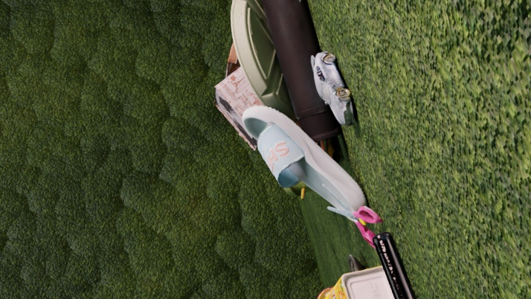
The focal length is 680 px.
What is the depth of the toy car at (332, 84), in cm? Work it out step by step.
Opposite edges: (317, 53), (348, 125)
Physical span ≈ 10.7 cm
Apparent span = √((348 - 317)² + (125 - 53)²) = 78 px
Distance from the camera = focal length · physical span / apparent span = 680 · 10.7 / 78 = 93.3 cm
